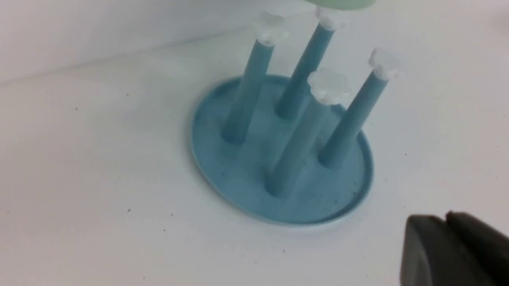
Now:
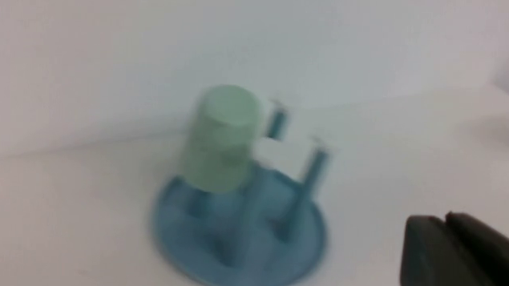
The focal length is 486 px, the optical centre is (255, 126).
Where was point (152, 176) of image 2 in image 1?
[180, 99]
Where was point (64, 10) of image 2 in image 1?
out of view
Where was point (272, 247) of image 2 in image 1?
[315, 174]
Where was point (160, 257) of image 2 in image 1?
[203, 190]
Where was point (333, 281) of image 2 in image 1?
[378, 206]
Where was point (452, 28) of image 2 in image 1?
out of view
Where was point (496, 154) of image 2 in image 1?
out of view
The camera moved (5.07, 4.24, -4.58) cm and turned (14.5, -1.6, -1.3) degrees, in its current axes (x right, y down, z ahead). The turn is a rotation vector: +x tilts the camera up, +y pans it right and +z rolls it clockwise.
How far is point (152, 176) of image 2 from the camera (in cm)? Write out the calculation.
Same point in image 1: (180, 99)
Lens distortion: small
Without the rotation = (180, 99) rotated by (-14.5, 1.6, 1.3) degrees = (192, 222)
Shift in y = 222 − 176 = 46 px
Pixels from centre = 222 − 126 = 96 px
Depth = (focal length × move down − pixels from centre × move ahead) / shift = (486 × 4.24 − 96 × (-4.58)) / 46 = (2060.64 − (-439.68)) / 46 = 2500.32 / 46 = 54.4 cm
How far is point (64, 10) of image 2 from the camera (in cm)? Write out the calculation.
Same point in image 1: out of view, so can't triangulate
Estimated depth ≈ 44.9 cm
